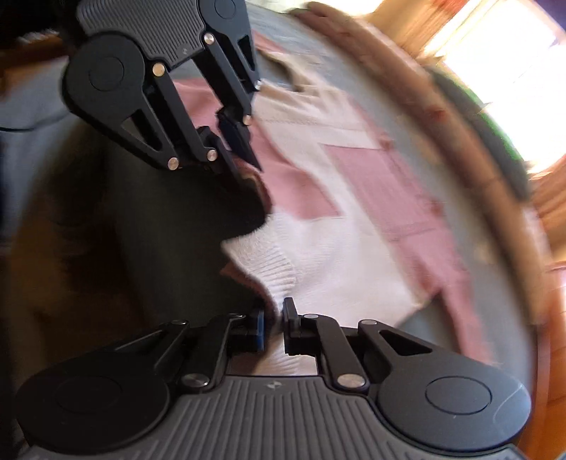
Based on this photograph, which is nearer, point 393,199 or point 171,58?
point 171,58

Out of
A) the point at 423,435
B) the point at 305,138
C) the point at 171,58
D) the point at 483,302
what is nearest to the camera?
the point at 423,435

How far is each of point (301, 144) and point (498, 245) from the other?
89.4 centimetres

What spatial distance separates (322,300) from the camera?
0.224 metres

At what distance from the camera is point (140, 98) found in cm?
9.0

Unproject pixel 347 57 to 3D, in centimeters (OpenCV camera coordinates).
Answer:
(26.4, -67.0, 75.3)

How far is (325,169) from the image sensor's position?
1.030 feet

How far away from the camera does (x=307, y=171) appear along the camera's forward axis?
11.49 inches

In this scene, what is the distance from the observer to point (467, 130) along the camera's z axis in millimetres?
708

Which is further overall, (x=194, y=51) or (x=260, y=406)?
(x=194, y=51)

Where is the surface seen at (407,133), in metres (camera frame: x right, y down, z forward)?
(0.375, -0.308, 0.629)

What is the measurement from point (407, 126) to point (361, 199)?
53.4cm

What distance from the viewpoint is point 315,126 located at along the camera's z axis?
355 millimetres

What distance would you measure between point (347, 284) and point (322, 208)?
8.4cm

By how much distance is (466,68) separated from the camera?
1.558m

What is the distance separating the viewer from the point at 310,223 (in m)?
0.254

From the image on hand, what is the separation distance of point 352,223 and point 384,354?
0.791 feet

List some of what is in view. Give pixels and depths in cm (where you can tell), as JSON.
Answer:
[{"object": "bright window", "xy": [502, 59]}, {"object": "quilt", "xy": [442, 117], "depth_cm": 74.9}, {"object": "sweater", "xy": [353, 230], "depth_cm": 28.8}]
